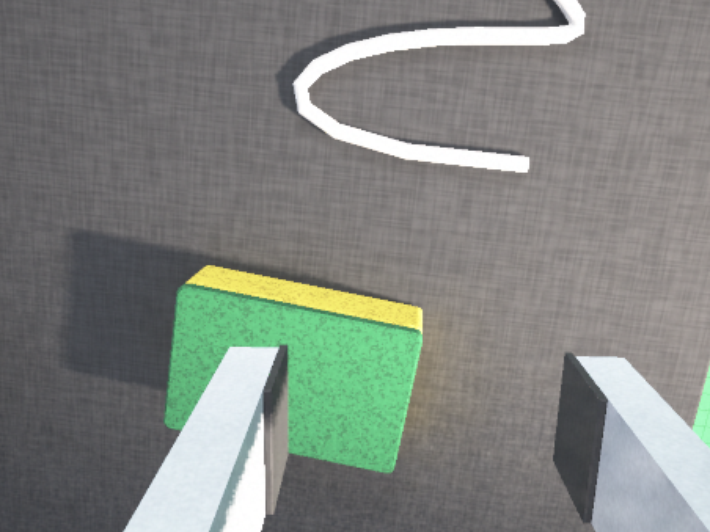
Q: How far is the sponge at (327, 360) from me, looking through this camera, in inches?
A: Estimated at 9.0 inches.
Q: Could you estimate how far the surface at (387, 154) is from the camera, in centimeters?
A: Looks like 23.6 centimeters.
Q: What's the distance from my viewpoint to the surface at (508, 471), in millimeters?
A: Maybe 267 millimeters.
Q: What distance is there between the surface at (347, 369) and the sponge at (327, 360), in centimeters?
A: 0.8 centimeters
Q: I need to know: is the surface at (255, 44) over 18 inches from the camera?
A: no
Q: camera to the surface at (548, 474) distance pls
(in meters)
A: I'd say 0.266 meters.
